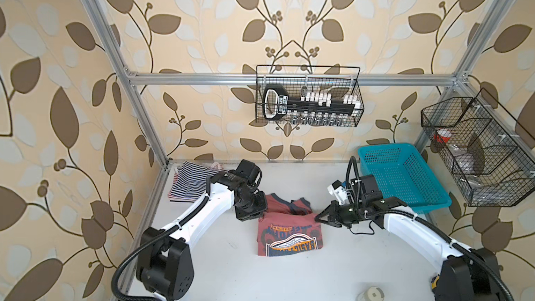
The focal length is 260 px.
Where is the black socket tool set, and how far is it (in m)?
(311, 108), 0.845 m
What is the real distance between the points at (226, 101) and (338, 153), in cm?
57.5
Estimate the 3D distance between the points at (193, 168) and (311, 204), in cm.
52.9
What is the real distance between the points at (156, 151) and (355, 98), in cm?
89.8
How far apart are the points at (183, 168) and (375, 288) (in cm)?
84.8
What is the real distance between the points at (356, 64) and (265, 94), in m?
0.357
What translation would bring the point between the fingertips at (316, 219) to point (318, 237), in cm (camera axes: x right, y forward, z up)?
1.3, 2.6, -6.5
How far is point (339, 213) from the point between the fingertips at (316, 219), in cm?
10.6
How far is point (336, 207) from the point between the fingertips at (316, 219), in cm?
10.7
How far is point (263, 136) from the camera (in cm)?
114.6
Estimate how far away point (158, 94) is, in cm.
100.1
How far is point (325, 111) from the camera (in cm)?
85.7
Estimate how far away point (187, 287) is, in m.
0.514
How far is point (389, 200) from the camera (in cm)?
64.8
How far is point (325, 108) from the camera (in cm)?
84.0
